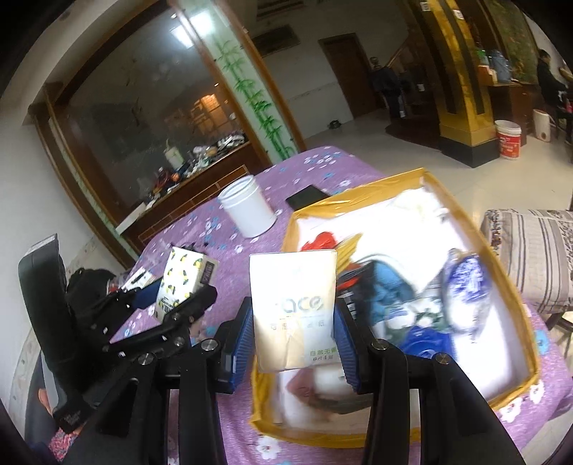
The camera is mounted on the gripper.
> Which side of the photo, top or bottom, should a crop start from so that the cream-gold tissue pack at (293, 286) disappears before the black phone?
bottom
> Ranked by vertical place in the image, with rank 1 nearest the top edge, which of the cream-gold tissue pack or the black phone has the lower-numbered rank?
the black phone
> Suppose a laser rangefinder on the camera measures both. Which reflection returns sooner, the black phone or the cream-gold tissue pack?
the cream-gold tissue pack
